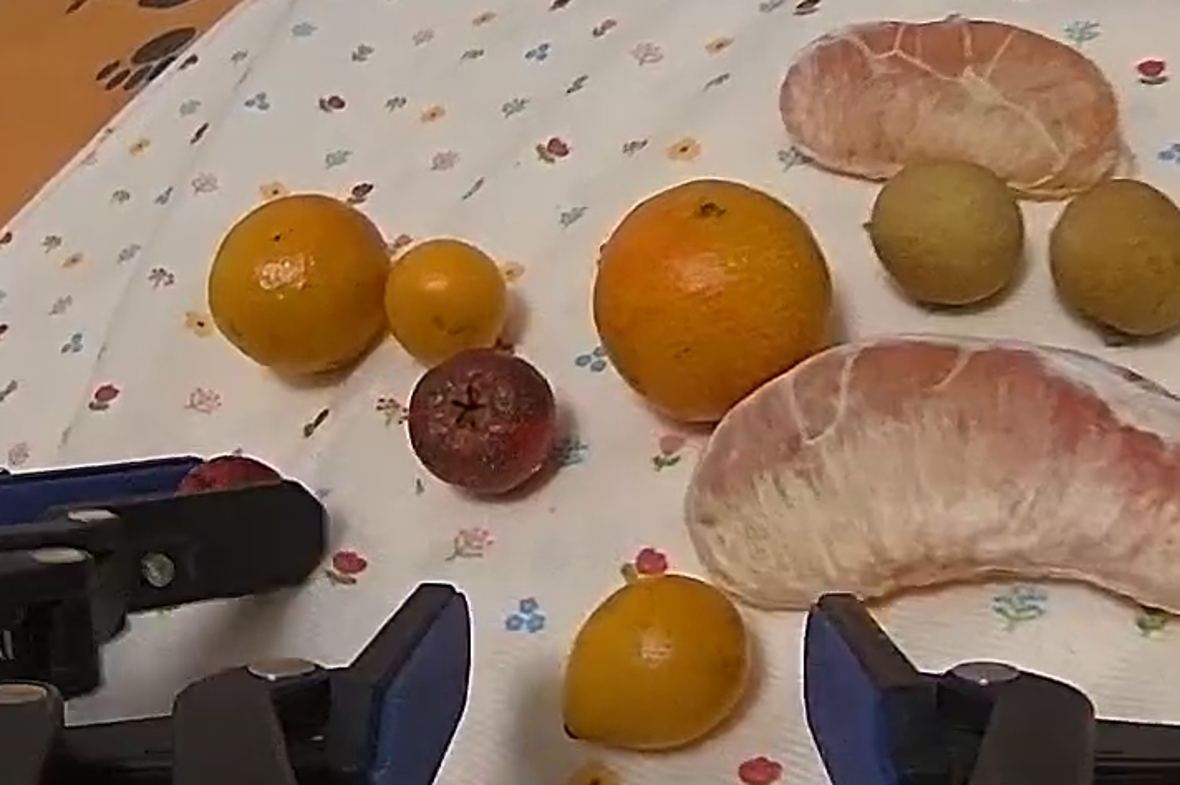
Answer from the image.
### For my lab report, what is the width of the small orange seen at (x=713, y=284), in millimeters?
Roughly 40 millimeters.

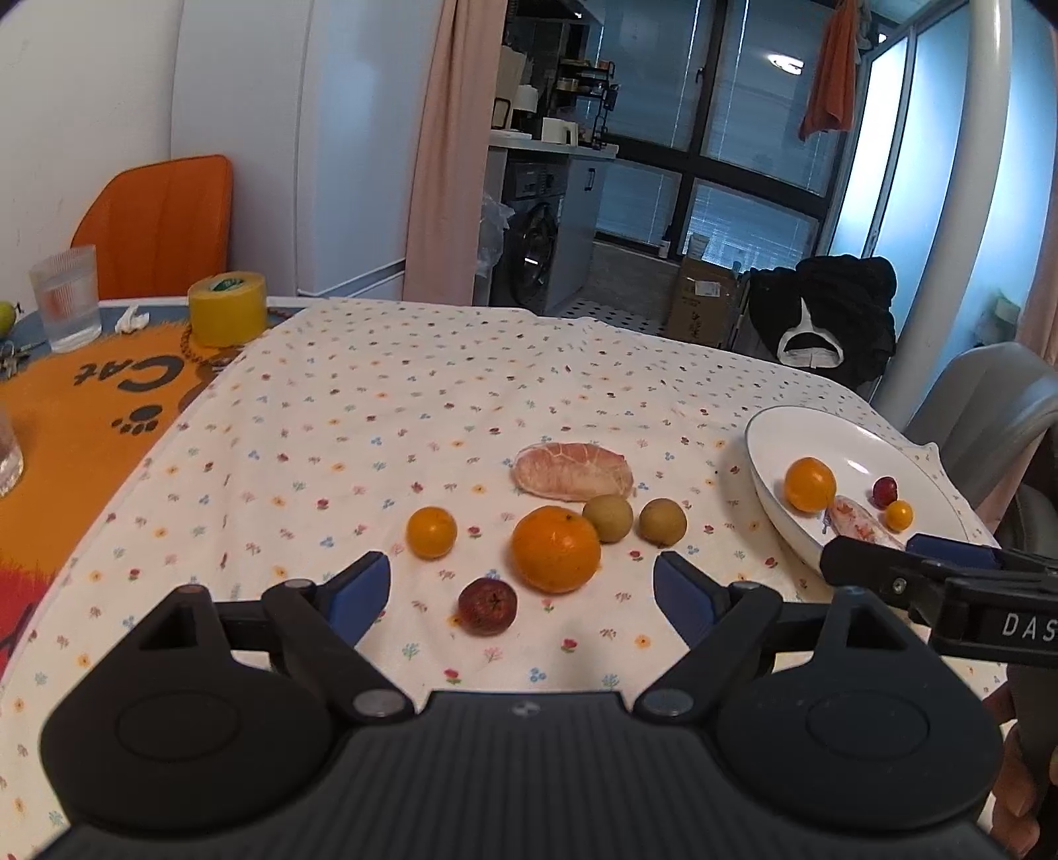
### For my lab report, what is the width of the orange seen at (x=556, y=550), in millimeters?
Roughly 41 millimeters.

